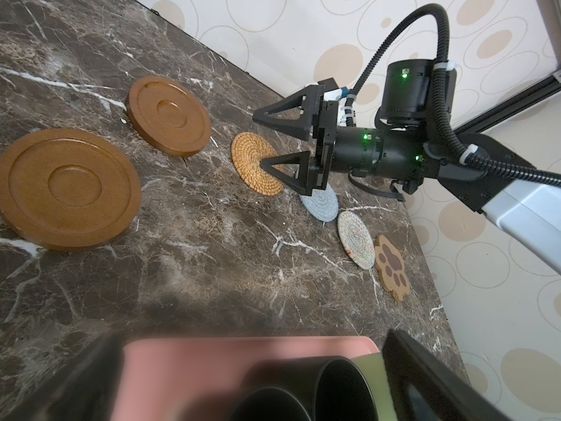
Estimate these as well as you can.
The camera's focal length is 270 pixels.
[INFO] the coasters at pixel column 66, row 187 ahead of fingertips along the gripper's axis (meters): 0.154
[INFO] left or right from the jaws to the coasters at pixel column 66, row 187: left
